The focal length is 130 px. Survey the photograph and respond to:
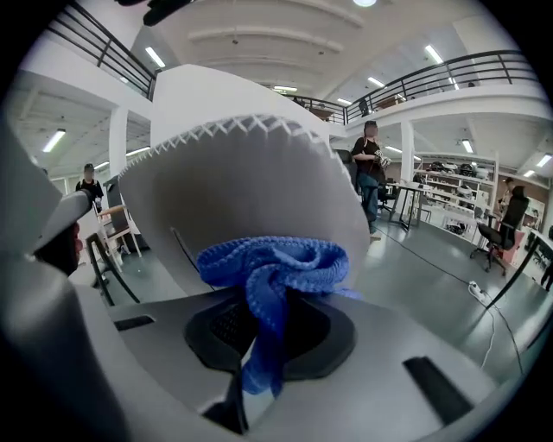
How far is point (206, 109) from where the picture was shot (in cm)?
180.0

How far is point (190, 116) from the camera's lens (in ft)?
5.802

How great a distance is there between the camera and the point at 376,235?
165.8cm

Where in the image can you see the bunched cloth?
[272,262]

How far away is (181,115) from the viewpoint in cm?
172.7
